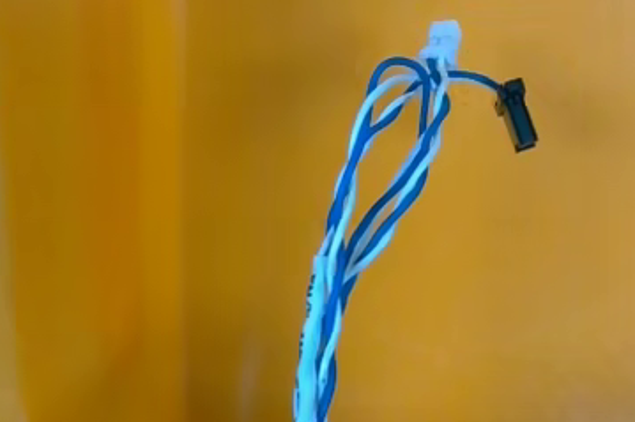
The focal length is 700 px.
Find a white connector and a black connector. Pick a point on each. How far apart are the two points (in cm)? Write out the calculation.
White connector: at (443, 39), depth ≈ 14.4 cm
Black connector: at (512, 99), depth ≈ 14.4 cm
Offset across the image ≈ 1.9 cm
Depth offset = 14.4 - 14.4 = 0.0 cm
Straight-line distance = √(offset across the image² + depth offset²) = √(1.9² + 0.0²) = 1.9 cm
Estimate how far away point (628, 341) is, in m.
0.16
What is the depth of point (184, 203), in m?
0.16
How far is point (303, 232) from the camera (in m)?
0.16
